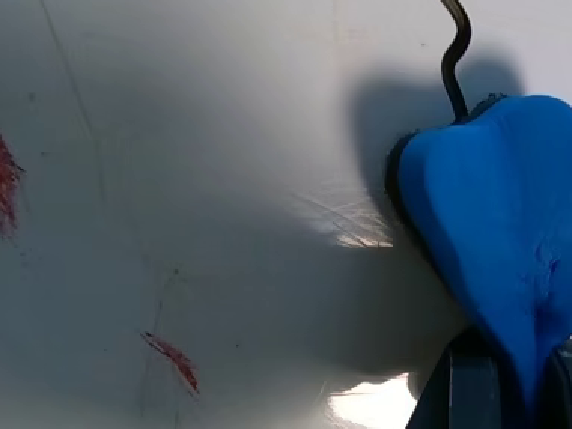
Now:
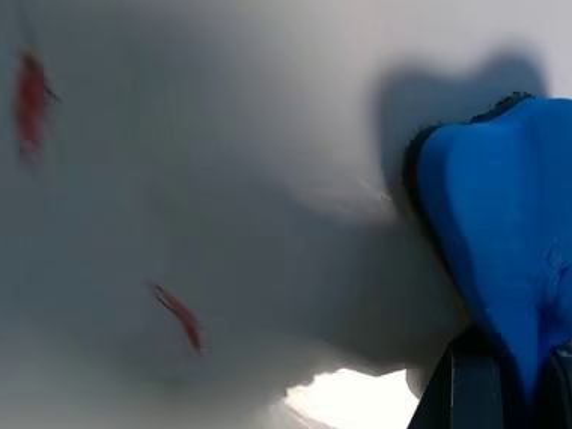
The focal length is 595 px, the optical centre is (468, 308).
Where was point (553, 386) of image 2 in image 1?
on the gripper
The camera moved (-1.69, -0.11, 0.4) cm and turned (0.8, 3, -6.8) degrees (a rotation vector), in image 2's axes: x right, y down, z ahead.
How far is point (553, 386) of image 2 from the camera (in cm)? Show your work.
In image 1: it moves with the camera, so can't triangulate
Depth ≈ 10.5 cm
